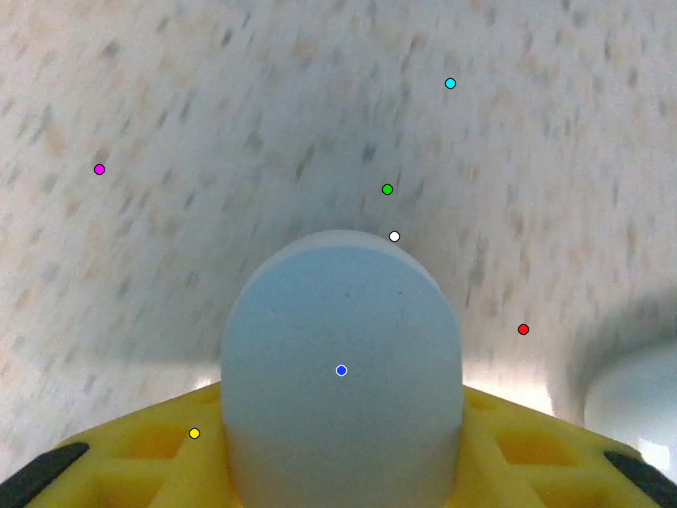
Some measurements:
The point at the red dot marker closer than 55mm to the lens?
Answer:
no
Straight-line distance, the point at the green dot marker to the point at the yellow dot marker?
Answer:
63mm
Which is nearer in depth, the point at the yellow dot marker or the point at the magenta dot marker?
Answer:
the point at the yellow dot marker
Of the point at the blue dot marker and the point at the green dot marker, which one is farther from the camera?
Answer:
the point at the green dot marker
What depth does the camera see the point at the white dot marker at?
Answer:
97mm
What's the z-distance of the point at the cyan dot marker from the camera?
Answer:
89mm
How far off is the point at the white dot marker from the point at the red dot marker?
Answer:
41mm
